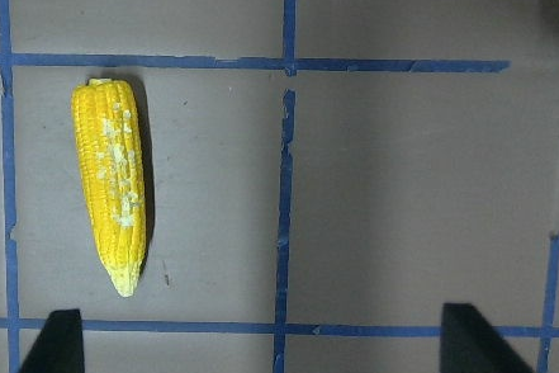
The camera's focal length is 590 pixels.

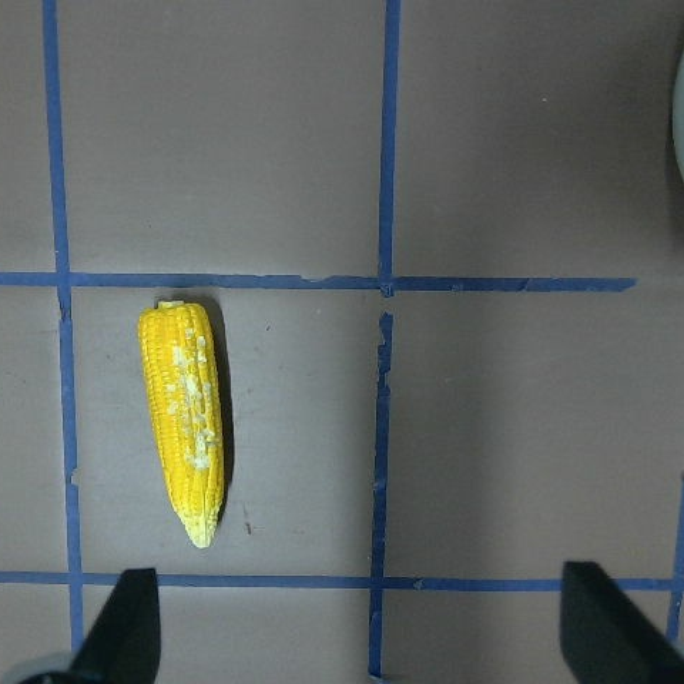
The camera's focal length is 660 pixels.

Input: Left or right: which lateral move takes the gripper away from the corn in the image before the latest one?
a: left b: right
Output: b
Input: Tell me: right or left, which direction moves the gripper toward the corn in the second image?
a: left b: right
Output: a
